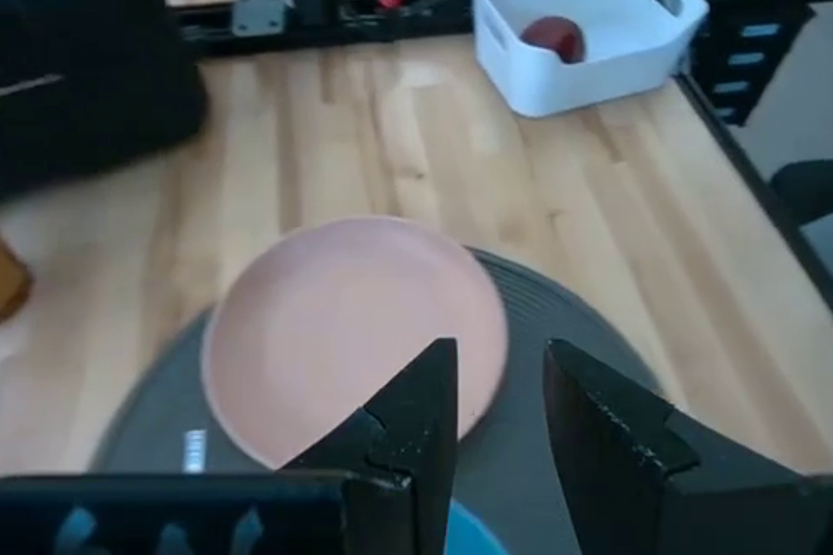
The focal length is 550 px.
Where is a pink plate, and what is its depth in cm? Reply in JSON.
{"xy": [367, 286], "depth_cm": 40.7}
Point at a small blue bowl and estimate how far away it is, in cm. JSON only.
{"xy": [468, 537], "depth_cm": 25.5}
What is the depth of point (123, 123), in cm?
44.6
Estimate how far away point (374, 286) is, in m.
0.407
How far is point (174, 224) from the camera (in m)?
0.443
